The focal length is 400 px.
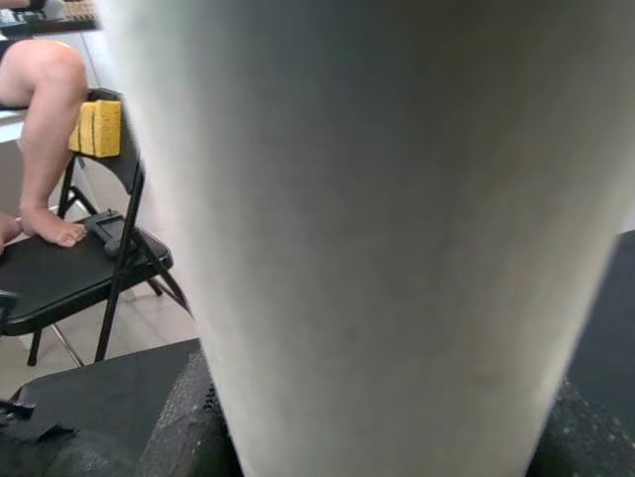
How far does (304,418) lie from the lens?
62 mm

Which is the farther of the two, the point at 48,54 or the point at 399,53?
the point at 48,54

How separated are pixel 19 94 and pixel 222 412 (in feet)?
3.48

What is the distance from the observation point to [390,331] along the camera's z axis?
0.05 m

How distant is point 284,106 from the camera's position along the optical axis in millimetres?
47

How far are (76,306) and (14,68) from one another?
0.52m

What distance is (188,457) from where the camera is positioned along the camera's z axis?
64 millimetres

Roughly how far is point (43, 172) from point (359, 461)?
1.05 m

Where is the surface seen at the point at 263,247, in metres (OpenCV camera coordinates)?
(-0.008, 0.002, 0.052)

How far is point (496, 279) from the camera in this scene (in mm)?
50

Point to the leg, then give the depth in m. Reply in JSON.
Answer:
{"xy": [50, 129], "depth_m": 0.852}

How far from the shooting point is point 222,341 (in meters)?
0.06

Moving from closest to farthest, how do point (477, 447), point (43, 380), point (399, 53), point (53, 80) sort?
point (399, 53) → point (477, 447) → point (43, 380) → point (53, 80)

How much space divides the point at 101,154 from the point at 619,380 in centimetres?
87.6

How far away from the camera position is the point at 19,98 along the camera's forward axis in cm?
85.9

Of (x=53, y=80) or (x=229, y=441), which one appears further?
(x=53, y=80)

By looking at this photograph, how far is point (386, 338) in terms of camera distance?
53mm

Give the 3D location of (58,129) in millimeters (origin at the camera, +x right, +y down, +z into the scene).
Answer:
(-566, -224, 855)
